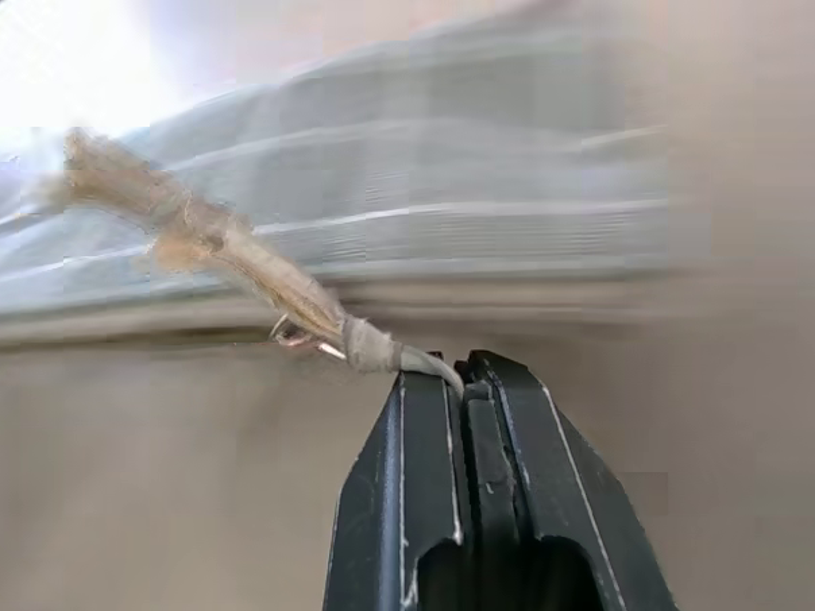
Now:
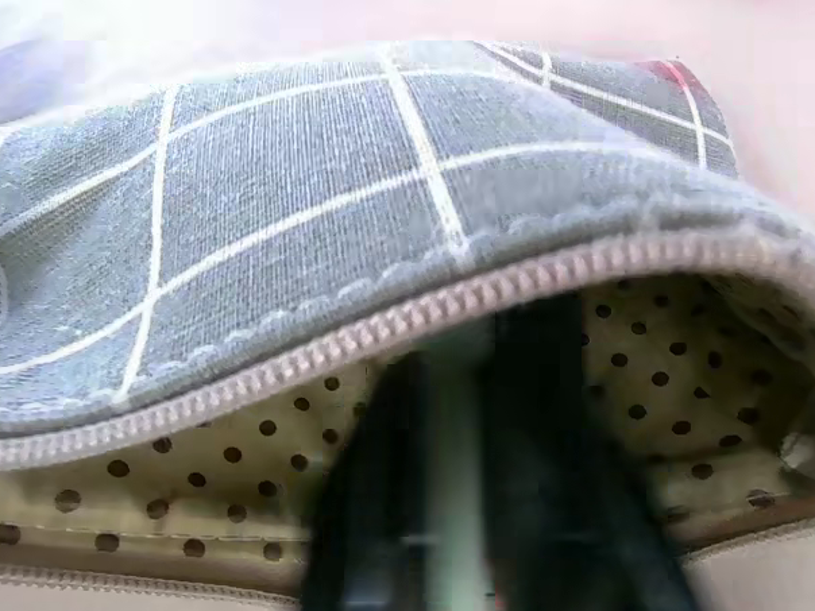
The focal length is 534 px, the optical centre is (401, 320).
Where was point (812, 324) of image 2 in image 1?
out of view
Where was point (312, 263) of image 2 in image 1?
out of view
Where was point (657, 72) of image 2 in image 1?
out of view
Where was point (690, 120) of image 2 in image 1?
out of view
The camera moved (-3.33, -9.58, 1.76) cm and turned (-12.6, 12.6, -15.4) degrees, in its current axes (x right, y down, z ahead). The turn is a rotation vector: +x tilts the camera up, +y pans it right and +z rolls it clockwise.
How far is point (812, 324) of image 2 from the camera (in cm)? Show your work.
Match in image 1: out of view, so can't triangulate
Depth by eye ≈ 6.2 cm
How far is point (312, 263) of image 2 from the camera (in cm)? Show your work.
Match in image 1: out of view, so can't triangulate
Depth by eye ≈ 6.0 cm
